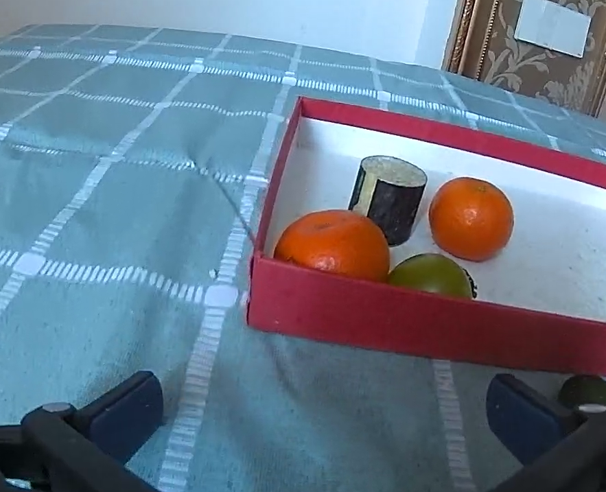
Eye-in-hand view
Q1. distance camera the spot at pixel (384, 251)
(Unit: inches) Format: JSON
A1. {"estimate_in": 7.6}

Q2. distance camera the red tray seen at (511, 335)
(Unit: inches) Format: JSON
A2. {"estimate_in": 7.0}

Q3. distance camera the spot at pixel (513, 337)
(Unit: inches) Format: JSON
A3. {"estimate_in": 7.1}

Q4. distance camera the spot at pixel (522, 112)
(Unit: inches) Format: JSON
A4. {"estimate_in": 21.3}

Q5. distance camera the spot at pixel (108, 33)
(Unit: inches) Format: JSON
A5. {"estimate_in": 22.0}

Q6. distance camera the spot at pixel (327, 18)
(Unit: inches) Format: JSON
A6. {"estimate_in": 31.9}

